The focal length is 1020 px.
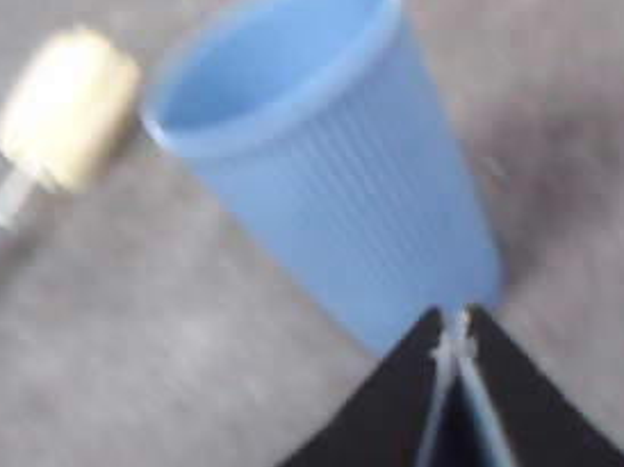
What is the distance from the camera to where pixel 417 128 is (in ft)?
0.97

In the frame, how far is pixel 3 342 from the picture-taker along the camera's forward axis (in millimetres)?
484

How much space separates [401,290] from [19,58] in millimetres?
534

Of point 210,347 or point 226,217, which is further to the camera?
point 226,217

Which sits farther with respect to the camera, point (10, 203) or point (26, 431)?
point (10, 203)

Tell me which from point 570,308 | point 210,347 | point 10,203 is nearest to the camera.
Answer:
point 570,308

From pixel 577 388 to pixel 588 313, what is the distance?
28mm

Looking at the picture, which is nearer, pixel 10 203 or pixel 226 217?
pixel 226 217

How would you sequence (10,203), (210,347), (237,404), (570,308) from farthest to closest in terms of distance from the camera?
(10,203) > (210,347) > (237,404) > (570,308)

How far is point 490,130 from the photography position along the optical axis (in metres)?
0.41

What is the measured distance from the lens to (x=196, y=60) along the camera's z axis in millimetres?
331

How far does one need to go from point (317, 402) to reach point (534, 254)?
0.287 ft

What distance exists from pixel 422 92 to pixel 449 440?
0.642 ft

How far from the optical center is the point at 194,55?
1.087 feet

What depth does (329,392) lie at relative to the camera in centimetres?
35.2

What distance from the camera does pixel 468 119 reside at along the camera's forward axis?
424 millimetres

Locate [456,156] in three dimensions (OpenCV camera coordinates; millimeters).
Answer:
(45, -24, 321)

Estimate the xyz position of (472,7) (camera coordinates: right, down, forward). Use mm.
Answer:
(78, -111, 492)

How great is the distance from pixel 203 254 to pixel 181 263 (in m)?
0.01

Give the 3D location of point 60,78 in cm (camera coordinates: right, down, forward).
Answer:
(-12.5, -7.9, 53.5)

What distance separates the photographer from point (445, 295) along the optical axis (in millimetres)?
325

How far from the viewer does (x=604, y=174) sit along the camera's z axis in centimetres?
35.4

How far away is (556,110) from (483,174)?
40 millimetres
